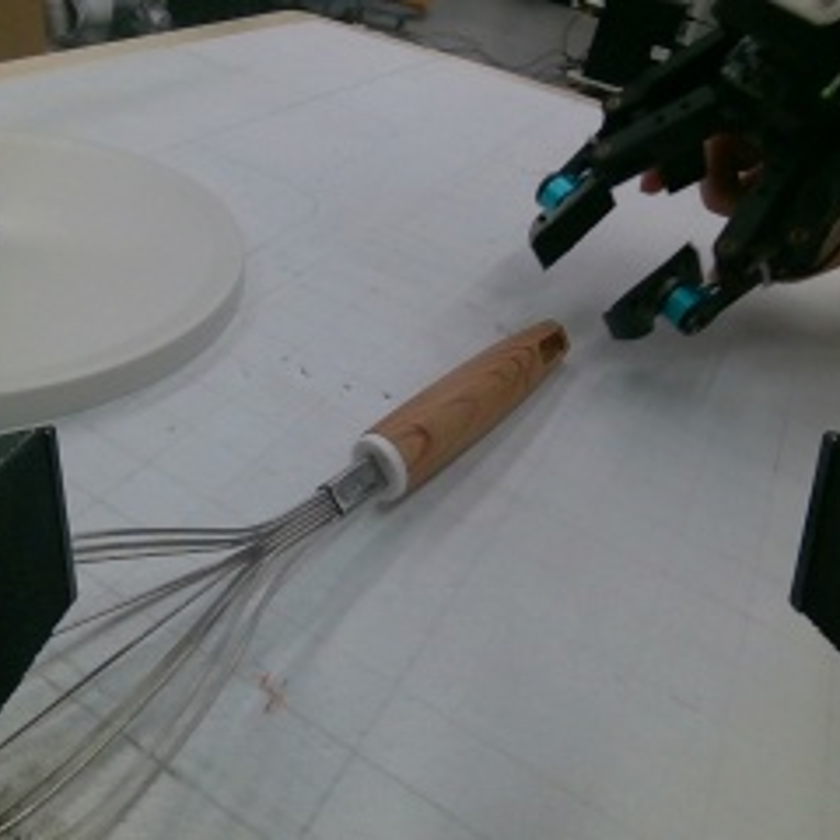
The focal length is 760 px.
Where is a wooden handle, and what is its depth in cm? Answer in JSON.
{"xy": [456, 411], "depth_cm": 23.5}
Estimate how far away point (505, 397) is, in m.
0.255
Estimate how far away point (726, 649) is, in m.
0.203
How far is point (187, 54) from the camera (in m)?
0.545
